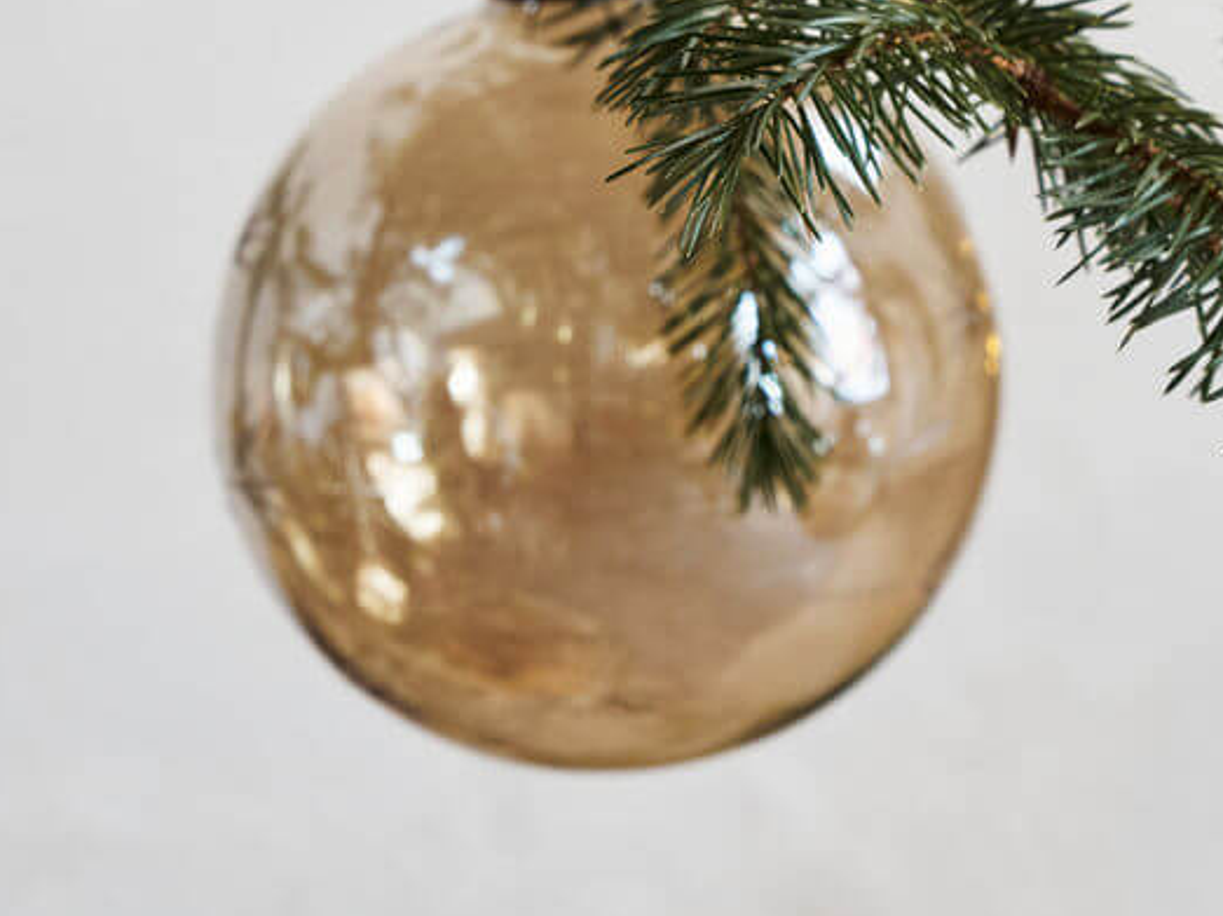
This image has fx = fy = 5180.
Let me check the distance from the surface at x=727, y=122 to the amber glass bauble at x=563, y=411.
10.9 cm.
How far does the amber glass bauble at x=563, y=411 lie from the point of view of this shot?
56.6 cm.
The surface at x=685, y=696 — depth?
58.3 cm.
